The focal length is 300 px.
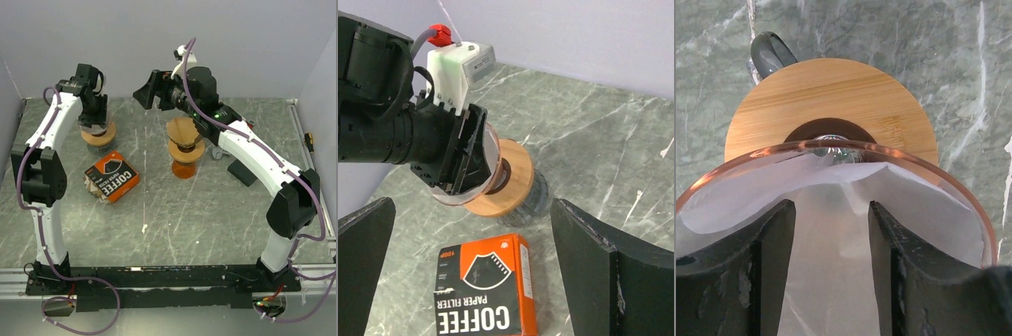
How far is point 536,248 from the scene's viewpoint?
0.476 metres

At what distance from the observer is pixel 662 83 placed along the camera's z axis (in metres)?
0.488

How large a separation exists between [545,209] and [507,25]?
0.364m

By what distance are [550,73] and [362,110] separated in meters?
0.466

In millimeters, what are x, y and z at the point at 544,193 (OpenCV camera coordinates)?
(59, 40, 486)

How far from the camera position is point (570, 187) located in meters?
0.499

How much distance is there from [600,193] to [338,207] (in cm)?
56.2

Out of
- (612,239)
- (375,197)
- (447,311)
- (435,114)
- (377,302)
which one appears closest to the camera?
(612,239)

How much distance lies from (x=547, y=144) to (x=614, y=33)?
0.201 metres

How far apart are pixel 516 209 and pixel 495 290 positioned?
4.60 inches

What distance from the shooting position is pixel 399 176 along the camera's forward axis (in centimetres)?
68.3

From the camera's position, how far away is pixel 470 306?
42.0cm

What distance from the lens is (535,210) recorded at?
18.83 inches

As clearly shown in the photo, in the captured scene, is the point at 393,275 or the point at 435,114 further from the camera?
the point at 393,275

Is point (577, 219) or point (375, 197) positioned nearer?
point (577, 219)

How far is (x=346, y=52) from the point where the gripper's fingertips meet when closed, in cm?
15.4

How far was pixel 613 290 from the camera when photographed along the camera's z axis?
81 millimetres

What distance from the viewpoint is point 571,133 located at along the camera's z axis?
1.785 feet

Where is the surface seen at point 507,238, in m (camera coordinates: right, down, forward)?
(0.001, 0.102, 0.441)

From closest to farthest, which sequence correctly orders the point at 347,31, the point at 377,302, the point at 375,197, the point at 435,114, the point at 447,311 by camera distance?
the point at 347,31 < the point at 435,114 < the point at 447,311 < the point at 377,302 < the point at 375,197

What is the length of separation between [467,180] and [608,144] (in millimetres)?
273

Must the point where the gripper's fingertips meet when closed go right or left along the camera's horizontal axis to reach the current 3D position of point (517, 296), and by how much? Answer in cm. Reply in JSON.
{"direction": "right", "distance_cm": 3.1}

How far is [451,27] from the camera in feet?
2.365

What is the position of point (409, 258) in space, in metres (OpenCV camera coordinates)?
(-0.184, 0.173, 0.568)

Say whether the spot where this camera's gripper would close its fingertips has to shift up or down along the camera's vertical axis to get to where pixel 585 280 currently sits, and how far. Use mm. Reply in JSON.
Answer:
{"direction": "down", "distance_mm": 19}

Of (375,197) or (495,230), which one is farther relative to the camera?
(375,197)

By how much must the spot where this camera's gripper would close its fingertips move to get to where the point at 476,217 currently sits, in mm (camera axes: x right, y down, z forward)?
(-37, 71, 399)
